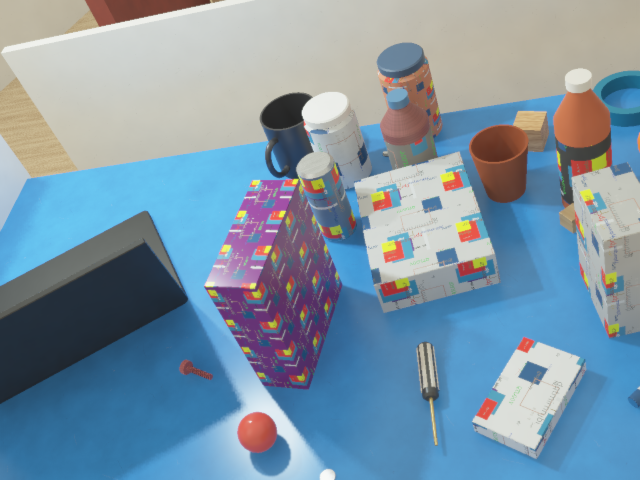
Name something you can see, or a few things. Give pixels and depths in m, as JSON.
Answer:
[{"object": "can", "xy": [327, 196], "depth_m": 1.118}, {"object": "mug", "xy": [286, 139], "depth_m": 1.245}]

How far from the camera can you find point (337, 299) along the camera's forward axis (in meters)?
1.11

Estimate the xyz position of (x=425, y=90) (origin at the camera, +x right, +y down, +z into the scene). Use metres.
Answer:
(0.157, -0.222, 1.212)

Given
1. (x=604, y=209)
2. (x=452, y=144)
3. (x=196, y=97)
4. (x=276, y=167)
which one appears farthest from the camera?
(x=196, y=97)

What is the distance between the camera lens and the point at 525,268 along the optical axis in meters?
1.05

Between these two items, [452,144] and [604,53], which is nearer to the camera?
[452,144]

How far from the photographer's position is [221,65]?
1500 mm

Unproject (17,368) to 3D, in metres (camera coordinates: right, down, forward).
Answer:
(-0.405, 0.172, 1.092)

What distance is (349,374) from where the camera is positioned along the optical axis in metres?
1.02

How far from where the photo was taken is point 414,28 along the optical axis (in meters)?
1.40

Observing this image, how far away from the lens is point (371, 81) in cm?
149.0

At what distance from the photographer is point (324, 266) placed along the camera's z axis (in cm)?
106.3

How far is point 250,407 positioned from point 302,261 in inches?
7.81

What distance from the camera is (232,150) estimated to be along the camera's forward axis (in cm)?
141.0

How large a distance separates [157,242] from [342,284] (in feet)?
1.08

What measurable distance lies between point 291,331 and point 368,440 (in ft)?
0.51

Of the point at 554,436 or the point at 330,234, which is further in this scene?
the point at 330,234

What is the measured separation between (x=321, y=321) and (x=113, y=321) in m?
0.29
